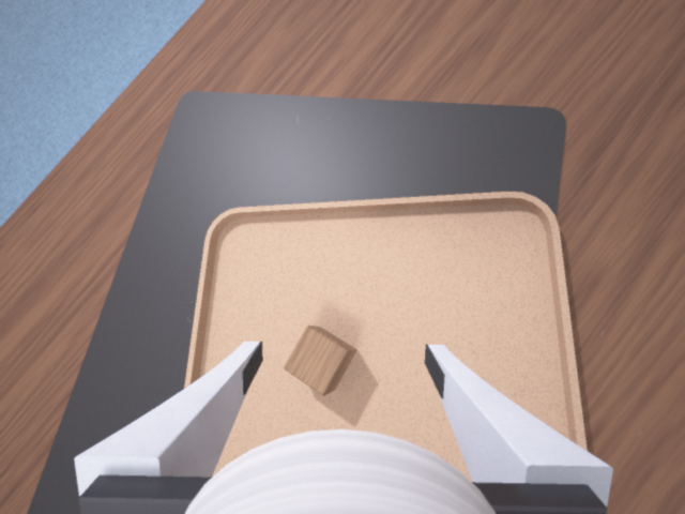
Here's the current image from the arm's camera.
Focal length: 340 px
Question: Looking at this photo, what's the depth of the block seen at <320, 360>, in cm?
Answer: 25.7 centimeters.

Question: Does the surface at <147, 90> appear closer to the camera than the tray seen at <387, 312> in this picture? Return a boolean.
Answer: False

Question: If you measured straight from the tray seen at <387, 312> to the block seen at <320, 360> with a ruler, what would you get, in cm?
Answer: 7.4 centimeters.

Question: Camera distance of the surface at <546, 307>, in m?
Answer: 0.265 meters.

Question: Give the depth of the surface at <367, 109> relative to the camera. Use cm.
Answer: 35.0 centimeters.

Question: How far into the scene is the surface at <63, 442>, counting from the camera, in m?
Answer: 0.336 meters.

